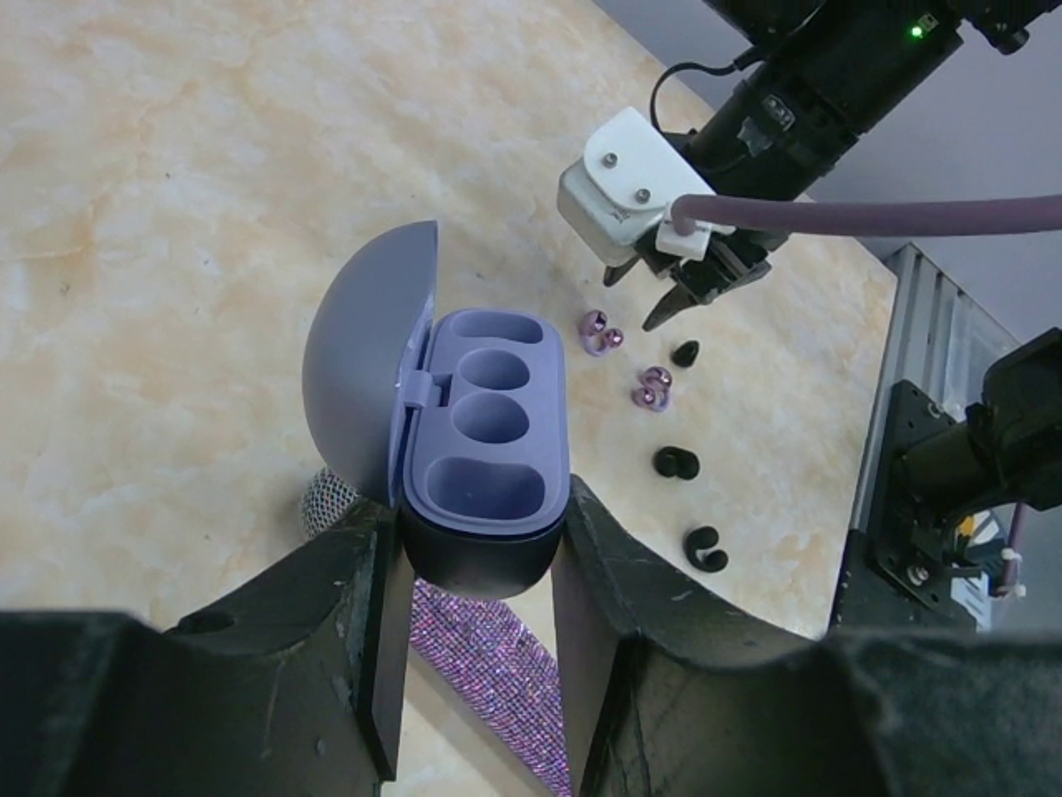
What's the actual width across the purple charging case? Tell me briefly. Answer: Around 57 millimeters across.
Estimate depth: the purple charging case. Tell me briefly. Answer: Maybe 124 millimeters.
